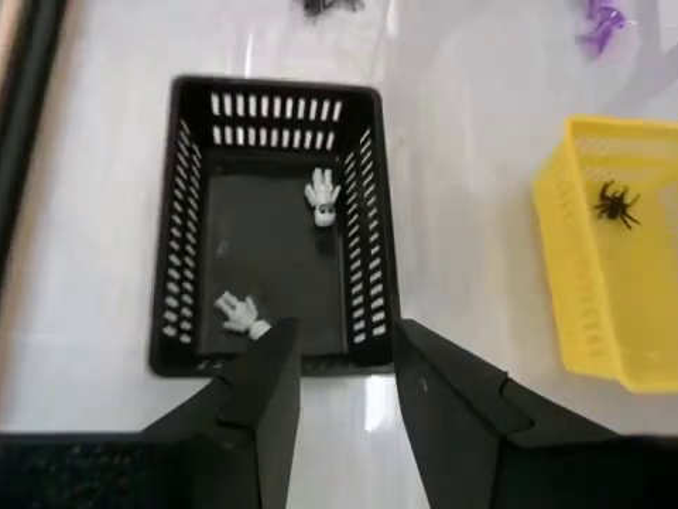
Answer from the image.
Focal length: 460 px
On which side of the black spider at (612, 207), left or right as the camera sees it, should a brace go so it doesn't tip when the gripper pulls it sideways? left
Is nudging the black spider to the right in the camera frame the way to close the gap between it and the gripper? no
